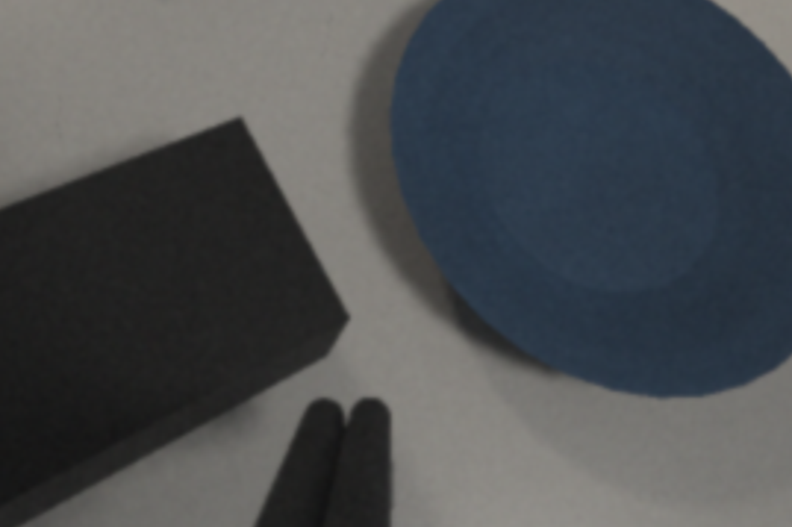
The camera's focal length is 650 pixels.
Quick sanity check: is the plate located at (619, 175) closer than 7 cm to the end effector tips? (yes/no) No
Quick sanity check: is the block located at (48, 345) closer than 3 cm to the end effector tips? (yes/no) No
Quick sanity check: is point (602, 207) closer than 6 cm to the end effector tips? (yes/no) No
